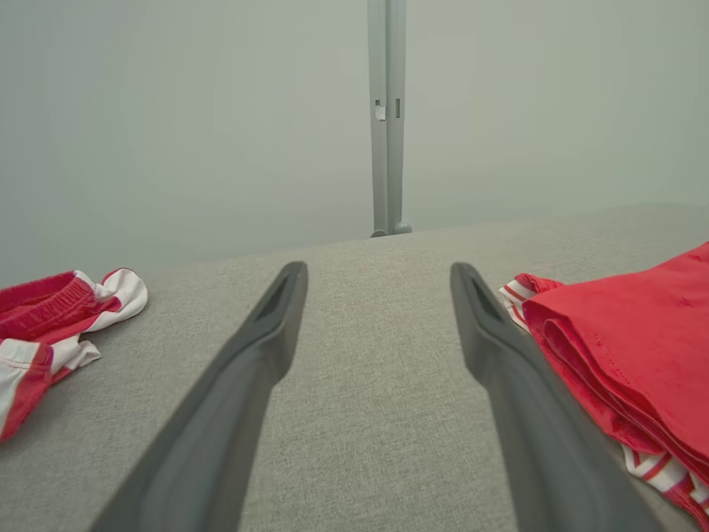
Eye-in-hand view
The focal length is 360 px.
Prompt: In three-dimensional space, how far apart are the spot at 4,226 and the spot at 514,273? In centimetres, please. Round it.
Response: 84 centimetres

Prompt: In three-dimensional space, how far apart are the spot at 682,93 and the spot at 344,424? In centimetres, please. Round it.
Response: 107 centimetres

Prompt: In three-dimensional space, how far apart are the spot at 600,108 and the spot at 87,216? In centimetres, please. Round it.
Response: 107 centimetres

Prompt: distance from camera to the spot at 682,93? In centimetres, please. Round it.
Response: 78 centimetres

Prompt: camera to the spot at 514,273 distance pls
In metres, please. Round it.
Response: 0.36 metres

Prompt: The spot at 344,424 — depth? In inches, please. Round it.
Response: 9 inches

